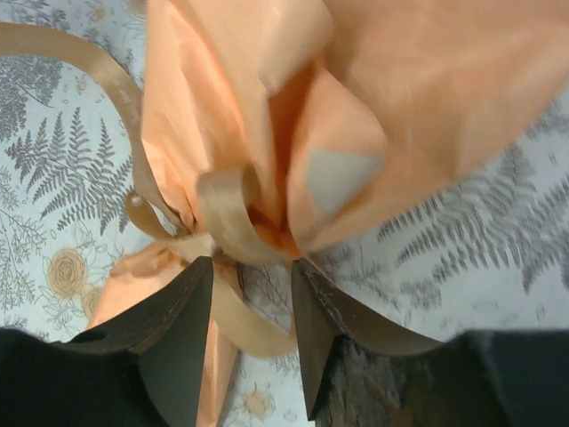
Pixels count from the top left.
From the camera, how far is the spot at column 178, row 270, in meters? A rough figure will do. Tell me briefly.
It's about 0.21 m away.
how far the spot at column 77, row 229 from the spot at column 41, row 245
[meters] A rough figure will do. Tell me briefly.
Just about 0.04 m.
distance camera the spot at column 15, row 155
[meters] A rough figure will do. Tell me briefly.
Approximately 0.33 m.
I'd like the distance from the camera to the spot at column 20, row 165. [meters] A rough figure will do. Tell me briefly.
Its depth is about 0.33 m.
